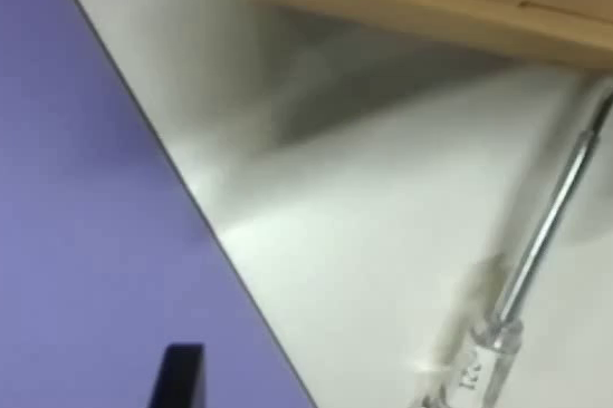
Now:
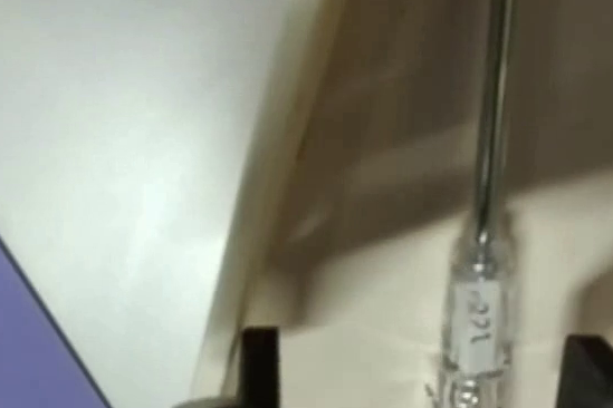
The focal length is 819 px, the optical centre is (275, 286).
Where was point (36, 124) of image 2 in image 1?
out of view
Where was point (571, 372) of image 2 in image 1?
on the gripper
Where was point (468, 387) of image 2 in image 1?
moved
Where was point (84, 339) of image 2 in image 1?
out of view
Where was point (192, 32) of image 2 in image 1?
out of view
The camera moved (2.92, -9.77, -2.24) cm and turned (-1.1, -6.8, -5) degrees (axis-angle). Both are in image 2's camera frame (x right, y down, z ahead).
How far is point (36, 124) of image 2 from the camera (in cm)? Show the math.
In image 1: out of view, so can't triangulate
Depth by eye: about 17.7 cm
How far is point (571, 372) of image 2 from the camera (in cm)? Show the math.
In image 1: it moves with the camera, so can't triangulate
Depth by eye: about 16.0 cm
